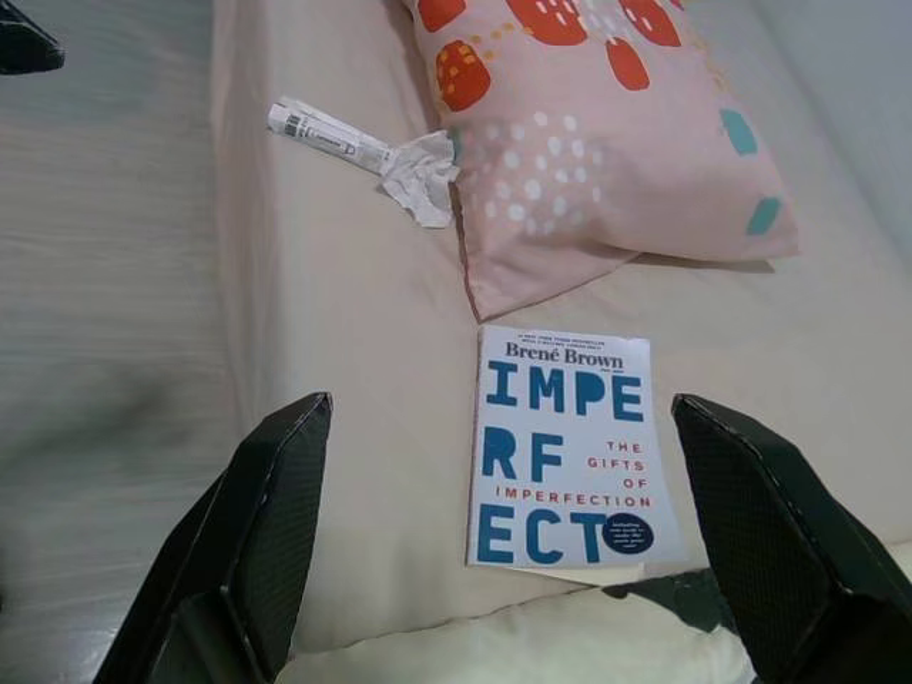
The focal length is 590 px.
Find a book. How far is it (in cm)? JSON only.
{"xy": [566, 446], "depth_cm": 47.0}
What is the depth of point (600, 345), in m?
0.52
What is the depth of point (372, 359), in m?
0.47
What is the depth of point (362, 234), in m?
0.52
